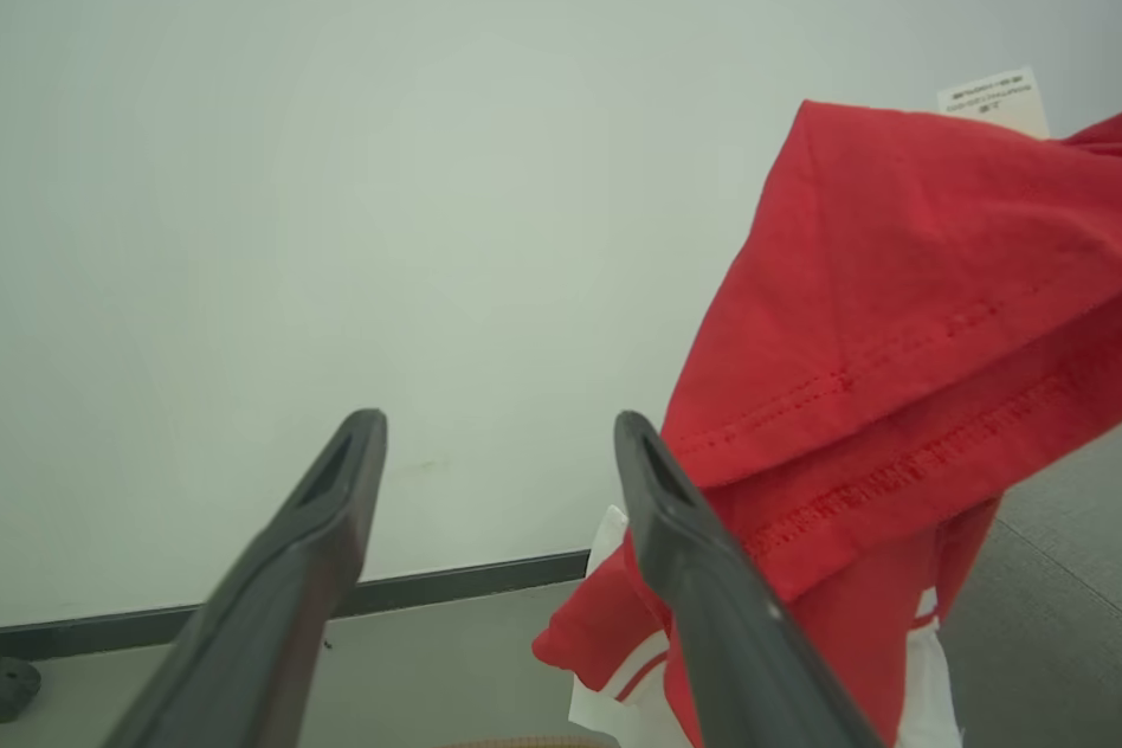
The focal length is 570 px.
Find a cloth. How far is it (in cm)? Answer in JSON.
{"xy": [982, 289], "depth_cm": 11.8}
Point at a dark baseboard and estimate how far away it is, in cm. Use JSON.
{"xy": [141, 629], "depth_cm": 58.5}
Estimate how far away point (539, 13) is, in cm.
42.5
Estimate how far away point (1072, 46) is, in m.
0.57
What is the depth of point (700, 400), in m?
0.16
